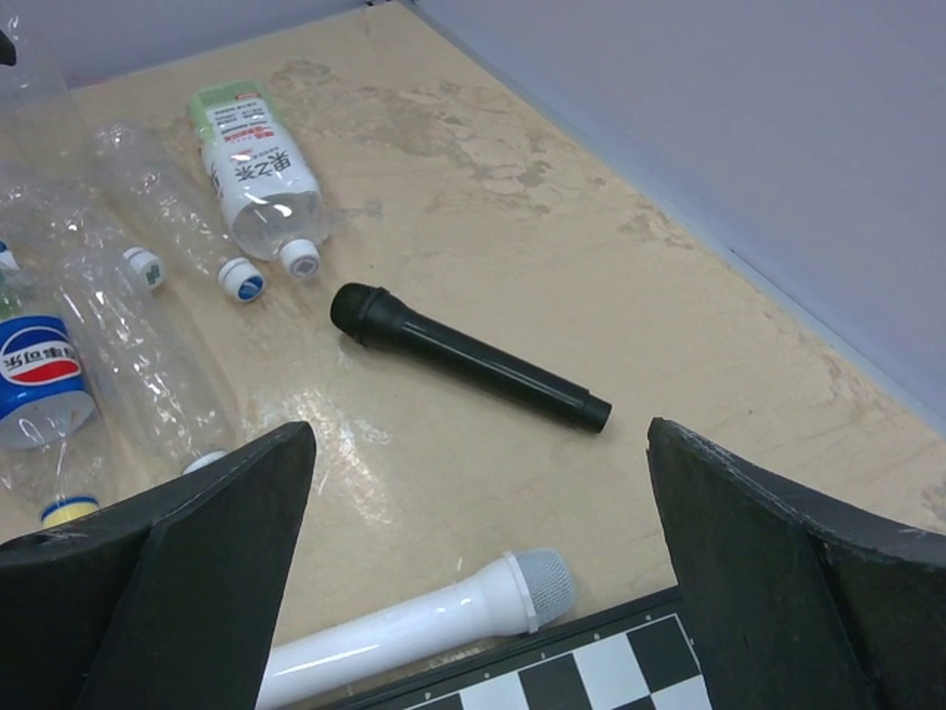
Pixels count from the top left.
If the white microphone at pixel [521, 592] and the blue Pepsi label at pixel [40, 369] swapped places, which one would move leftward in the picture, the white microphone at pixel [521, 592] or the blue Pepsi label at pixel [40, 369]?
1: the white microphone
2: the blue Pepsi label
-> 1
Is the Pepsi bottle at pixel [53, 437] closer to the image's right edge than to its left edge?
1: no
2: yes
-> 1
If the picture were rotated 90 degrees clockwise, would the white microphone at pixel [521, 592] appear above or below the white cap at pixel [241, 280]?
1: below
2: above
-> 1
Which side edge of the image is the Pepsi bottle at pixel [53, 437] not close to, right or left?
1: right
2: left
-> 1
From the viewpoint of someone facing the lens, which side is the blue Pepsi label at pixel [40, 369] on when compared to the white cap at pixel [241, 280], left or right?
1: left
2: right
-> 2
